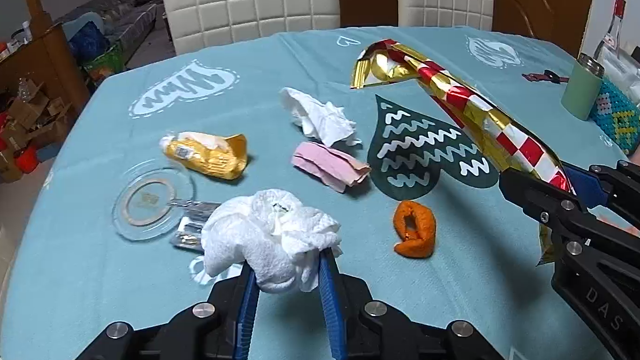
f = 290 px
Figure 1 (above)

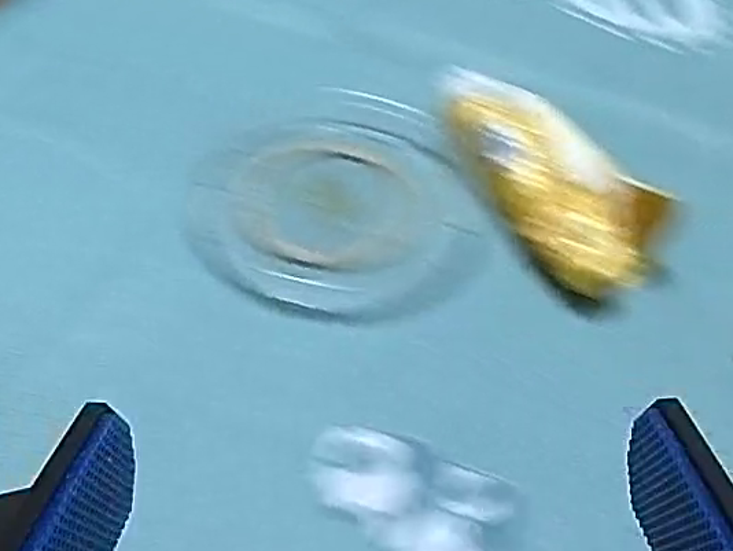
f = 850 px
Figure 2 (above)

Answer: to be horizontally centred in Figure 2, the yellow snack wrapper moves left.
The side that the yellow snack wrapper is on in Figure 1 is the left.
